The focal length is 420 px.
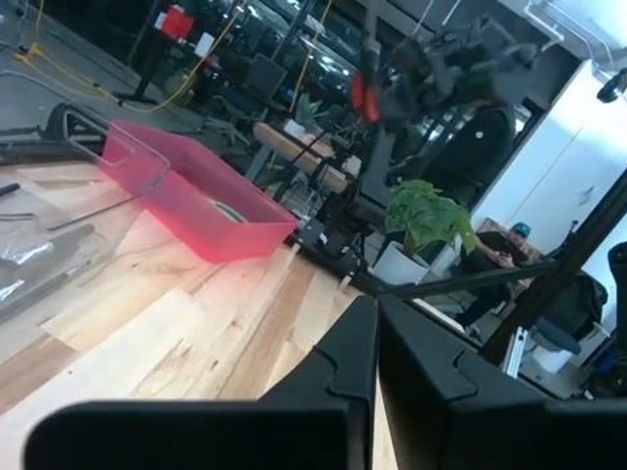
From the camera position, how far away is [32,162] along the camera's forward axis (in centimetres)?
51.7

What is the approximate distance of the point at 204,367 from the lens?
14.80 inches

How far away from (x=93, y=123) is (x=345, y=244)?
17.48 inches

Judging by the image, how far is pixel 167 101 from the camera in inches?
162.99

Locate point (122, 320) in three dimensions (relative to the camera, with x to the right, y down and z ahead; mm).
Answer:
(-163, 73, 372)

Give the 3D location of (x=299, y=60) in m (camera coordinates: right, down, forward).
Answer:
(-0.121, -1.601, 3.906)

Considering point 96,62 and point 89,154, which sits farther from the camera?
point 96,62

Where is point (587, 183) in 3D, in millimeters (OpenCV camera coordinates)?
(2478, -468, 3646)

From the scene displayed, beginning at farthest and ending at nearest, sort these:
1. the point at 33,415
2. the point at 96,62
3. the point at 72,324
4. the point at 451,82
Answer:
1. the point at 96,62
2. the point at 451,82
3. the point at 72,324
4. the point at 33,415

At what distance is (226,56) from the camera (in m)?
3.77

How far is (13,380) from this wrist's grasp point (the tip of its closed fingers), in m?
0.27

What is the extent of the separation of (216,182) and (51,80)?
11.957 feet

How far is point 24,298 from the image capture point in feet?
1.09

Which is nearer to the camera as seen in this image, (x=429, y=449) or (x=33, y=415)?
(x=429, y=449)

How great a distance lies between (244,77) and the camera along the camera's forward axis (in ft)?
12.47

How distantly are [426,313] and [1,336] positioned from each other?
666 mm

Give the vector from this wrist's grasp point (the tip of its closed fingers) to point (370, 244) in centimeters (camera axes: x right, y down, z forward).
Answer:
(9.5, 0.0, 72.1)

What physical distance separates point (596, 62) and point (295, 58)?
8.890 ft

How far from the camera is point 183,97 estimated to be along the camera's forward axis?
4.09m

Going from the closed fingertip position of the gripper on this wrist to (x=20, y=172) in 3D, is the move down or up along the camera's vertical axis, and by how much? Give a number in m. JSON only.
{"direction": "up", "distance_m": 0.088}

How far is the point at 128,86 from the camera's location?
13.989 ft

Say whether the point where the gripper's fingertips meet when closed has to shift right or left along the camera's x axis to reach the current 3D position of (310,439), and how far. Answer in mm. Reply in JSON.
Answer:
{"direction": "left", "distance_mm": 18}

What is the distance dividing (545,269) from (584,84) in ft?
12.43

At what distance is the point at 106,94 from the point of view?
3.91m

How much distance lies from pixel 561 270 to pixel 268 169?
174.4 centimetres

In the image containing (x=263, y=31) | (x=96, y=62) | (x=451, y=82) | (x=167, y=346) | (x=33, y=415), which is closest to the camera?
(x=33, y=415)
